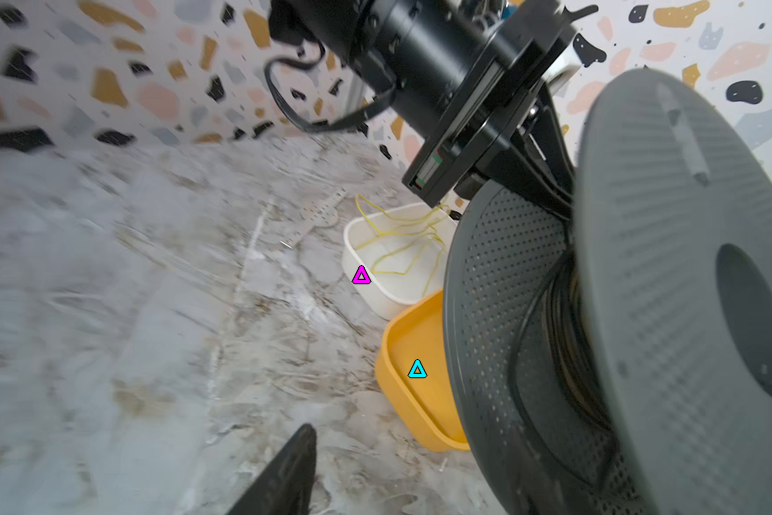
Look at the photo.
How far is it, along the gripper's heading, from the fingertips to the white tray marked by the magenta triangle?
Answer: 31.7 cm
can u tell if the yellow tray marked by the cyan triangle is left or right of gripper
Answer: Right
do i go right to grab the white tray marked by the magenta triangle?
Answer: No
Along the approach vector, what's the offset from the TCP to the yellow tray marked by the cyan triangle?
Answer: 25.5 cm
